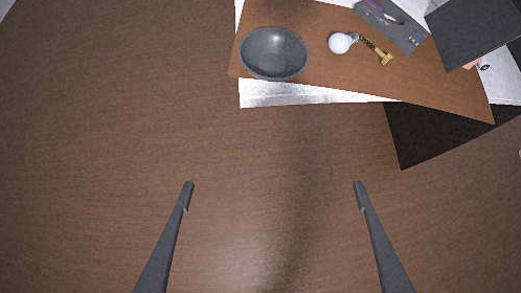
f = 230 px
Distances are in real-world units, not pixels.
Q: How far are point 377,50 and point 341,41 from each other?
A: 3 in.
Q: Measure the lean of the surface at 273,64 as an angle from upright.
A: 90 deg.
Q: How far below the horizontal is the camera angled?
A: 72 deg.
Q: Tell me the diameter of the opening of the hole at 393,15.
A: 2 in.
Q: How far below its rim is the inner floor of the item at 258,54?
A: 1 in.
